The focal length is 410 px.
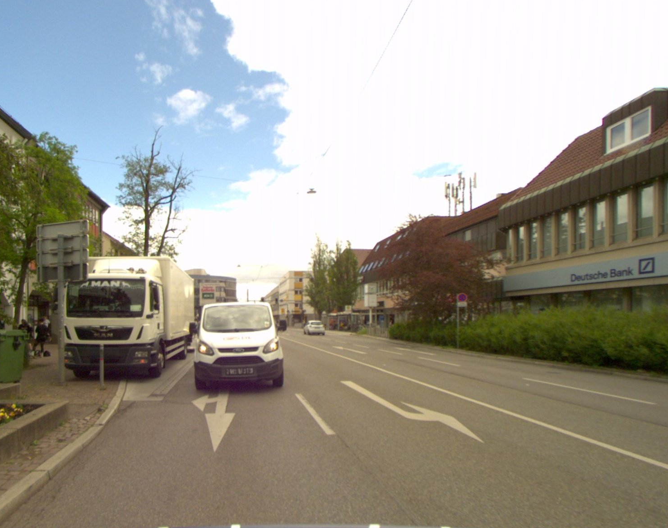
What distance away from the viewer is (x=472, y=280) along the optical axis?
76.5ft

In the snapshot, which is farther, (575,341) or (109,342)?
(575,341)

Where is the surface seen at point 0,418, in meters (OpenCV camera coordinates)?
(-4.49, 2.04, 4.46)

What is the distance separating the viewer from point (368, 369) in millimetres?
12828

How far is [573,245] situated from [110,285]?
21.9 meters

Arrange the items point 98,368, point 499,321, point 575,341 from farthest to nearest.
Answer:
point 499,321
point 575,341
point 98,368

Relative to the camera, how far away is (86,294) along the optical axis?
9.59 m

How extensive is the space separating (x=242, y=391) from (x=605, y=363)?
10772 millimetres

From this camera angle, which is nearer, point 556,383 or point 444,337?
point 556,383

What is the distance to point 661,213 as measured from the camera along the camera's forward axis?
19.9m

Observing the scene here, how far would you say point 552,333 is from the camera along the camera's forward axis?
608 inches

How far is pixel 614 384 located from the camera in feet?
39.0

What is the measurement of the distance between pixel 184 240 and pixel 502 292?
22.6 m

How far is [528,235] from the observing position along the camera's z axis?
87.9 feet

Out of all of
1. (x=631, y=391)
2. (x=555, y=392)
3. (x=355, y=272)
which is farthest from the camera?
(x=355, y=272)

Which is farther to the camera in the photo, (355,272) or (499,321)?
(355,272)

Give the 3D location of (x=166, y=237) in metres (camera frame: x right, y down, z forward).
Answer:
(-12.74, -2.13, 29.53)

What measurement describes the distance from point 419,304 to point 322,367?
57.8ft

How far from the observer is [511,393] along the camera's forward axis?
955cm

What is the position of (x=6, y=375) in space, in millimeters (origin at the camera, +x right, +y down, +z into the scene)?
(-6344, 2099, 6566)

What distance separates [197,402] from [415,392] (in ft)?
15.3

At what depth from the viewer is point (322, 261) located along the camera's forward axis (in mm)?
78586

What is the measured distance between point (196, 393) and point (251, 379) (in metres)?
1.26
